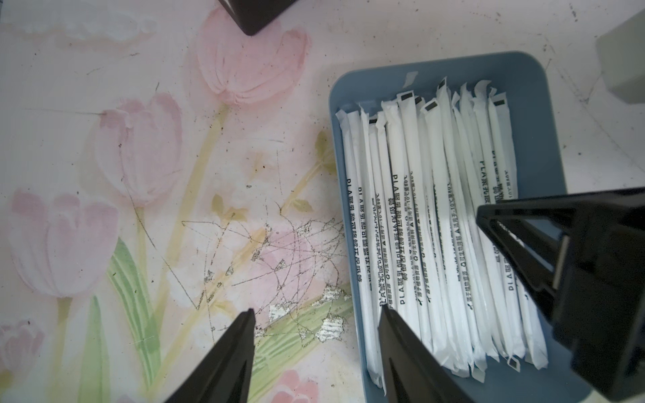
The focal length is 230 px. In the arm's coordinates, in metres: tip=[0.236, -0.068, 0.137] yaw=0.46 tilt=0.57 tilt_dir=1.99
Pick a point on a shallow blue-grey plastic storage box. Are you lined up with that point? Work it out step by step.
Shallow blue-grey plastic storage box: pixel (516, 73)
Spot straight below the gripper: (315, 266)
Error right in the picture ~ 0.179 m
Error up in the picture ~ 0.163 m
Picture right, in the arm's axes = (cos(yaw), sin(yaw)) = (cos(0.46), sin(0.46)) = (0.896, 0.444)
Picture up, in the arm's axes = (-sin(yaw), cos(yaw)) = (-0.444, 0.896)
Move = error right * picture right + error up * picture up = 0.179 * (0.896, 0.444) + 0.163 * (-0.444, 0.896) = (0.088, 0.226) m
Goal = tip + move = (0.236, -0.068) + (0.088, 0.226) = (0.324, 0.158) m
Distance to move = sqrt(0.088**2 + 0.226**2) = 0.243 m
Lined up (within 0.02 m)? 0.243 >= 0.02, so no
